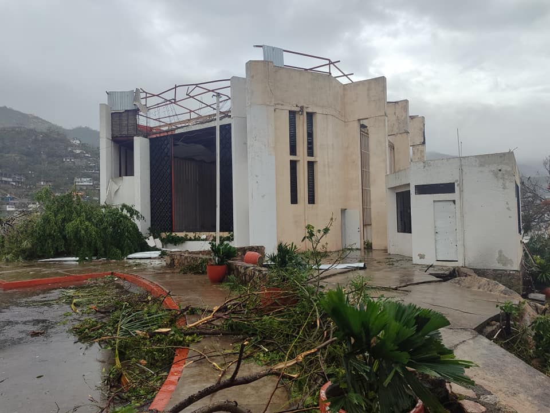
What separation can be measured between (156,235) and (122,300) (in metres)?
15.4

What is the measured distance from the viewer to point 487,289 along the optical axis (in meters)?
7.20

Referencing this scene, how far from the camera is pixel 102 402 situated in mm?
3193

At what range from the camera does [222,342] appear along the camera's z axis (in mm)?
4215

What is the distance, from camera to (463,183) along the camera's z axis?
1039 centimetres

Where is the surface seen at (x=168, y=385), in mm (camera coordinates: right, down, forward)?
(-956, 1602, 3146)

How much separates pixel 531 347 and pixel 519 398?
274cm

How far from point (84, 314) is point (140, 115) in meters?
18.5

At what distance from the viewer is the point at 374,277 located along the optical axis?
8695 millimetres

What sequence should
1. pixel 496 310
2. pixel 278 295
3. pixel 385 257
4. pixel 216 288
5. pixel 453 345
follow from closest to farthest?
pixel 453 345, pixel 278 295, pixel 496 310, pixel 216 288, pixel 385 257

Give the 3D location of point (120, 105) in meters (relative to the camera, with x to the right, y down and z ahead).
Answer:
(-9.75, -6.39, 22.22)

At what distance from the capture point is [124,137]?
22.3m

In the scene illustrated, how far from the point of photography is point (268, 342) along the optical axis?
394 cm

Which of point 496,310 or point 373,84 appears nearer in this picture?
point 496,310

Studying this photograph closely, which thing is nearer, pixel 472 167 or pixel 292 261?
pixel 292 261

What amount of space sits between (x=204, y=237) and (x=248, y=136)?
6.88 meters

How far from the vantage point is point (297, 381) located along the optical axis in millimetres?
2928

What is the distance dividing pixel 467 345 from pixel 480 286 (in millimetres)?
4153

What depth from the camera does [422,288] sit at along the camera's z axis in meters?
7.34

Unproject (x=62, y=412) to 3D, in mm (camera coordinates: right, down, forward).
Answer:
(-1823, 1763, 3020)

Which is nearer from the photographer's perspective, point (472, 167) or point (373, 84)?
point (472, 167)

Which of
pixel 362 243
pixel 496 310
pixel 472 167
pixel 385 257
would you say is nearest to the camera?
pixel 496 310

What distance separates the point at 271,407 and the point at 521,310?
15.1 ft
